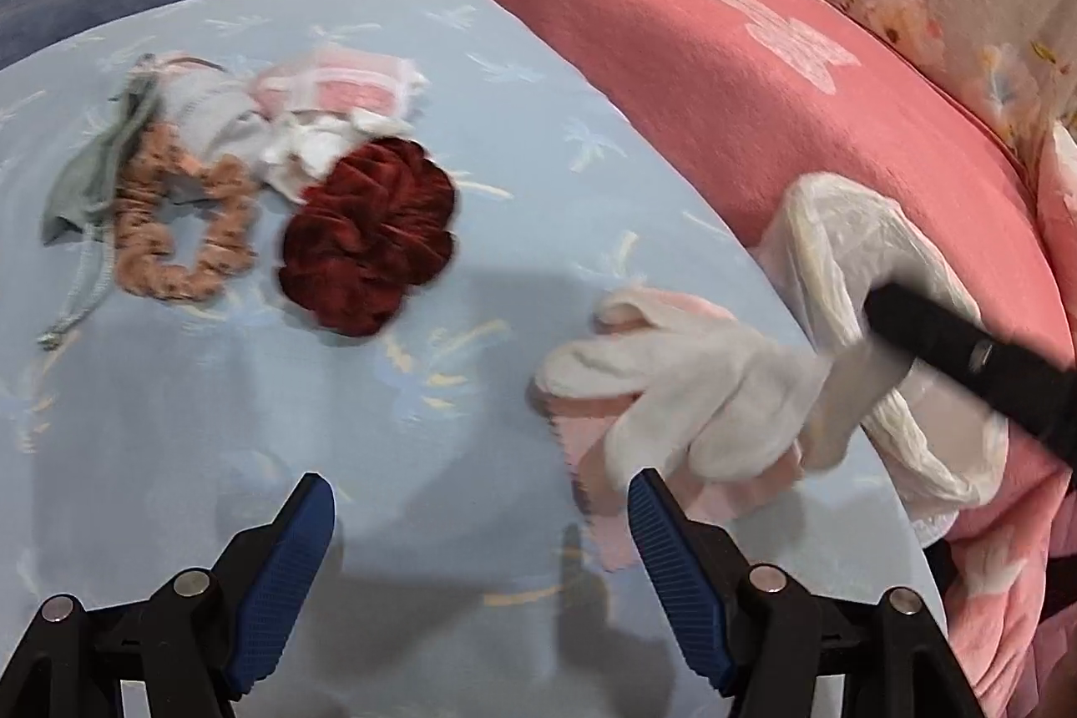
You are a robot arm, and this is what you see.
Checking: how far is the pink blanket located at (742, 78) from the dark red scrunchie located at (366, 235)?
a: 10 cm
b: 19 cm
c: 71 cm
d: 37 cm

d

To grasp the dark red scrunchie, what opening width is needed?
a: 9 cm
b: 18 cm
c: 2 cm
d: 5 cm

d

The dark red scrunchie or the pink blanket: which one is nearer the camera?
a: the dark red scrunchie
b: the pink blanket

a

